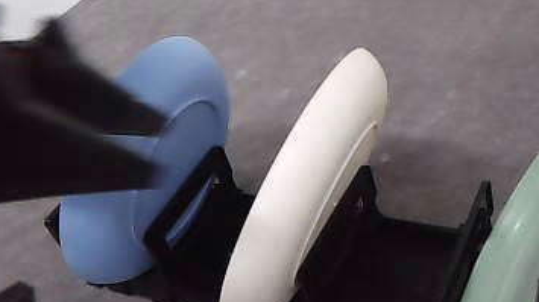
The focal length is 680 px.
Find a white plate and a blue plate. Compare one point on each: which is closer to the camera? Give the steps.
White plate: at (328, 144), depth ≈ 37.8 cm
Blue plate: at (176, 76), depth ≈ 48.1 cm
Depths: 37.8 < 48.1
Answer: white plate
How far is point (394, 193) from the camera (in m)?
0.57
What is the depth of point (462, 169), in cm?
57.4
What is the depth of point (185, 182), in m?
0.54
